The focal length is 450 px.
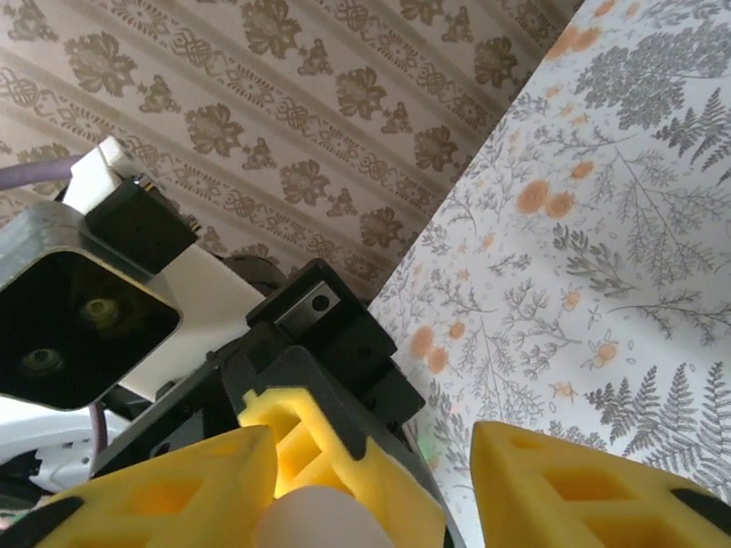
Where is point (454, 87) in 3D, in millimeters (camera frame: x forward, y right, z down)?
(621, 119, -261)

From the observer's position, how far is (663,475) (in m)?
0.067

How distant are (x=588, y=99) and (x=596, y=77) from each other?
2.9cm

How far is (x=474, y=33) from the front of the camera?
596 millimetres

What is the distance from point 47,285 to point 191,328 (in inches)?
1.95

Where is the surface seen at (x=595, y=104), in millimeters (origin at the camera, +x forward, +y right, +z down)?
(454, 233, -174)

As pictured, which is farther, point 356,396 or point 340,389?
point 356,396

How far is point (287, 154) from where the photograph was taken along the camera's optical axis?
23.73 inches

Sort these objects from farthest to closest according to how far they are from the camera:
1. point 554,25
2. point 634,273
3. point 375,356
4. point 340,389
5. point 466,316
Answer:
point 554,25 > point 466,316 > point 634,273 > point 375,356 > point 340,389

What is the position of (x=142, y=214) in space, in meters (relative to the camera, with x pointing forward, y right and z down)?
(0.112, -0.057, -0.015)

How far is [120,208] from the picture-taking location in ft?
0.356

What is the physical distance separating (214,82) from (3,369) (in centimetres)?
51.8

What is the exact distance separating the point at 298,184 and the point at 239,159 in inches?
3.39

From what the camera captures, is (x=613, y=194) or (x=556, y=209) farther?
(x=556, y=209)

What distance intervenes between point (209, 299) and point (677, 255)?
0.332 meters

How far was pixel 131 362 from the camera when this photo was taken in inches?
4.72

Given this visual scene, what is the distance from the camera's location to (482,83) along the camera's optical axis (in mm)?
629

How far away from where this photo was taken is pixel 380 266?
720 millimetres

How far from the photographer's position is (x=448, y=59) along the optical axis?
23.72 inches

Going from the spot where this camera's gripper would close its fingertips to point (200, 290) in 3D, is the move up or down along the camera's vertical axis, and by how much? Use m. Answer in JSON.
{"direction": "up", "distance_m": 0.030}

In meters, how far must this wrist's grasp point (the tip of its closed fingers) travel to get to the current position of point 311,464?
0.019

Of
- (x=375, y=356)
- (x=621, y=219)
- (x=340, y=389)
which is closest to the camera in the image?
(x=340, y=389)

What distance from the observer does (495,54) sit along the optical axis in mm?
615

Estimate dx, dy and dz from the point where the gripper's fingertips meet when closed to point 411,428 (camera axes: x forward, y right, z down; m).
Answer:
(0.381, 0.045, 0.130)

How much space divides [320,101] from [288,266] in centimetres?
24.2

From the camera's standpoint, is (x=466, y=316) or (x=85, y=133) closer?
(x=466, y=316)

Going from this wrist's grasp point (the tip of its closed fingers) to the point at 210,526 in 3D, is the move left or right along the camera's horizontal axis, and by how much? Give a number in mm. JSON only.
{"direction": "left", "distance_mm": 22}
